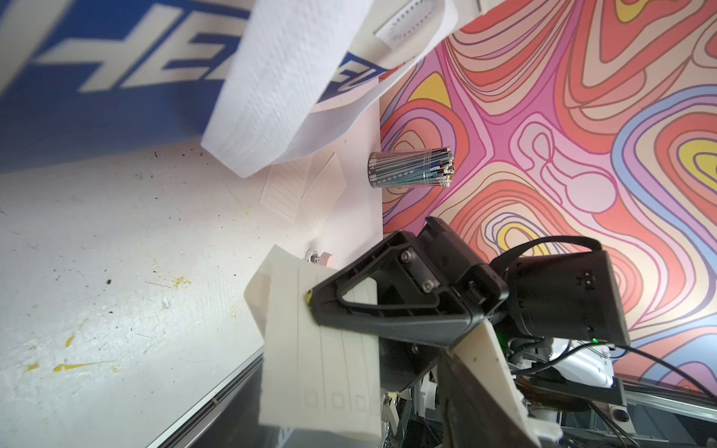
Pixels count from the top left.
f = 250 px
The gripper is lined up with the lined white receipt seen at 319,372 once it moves 0.6 inches to the left and 0.1 inches down.
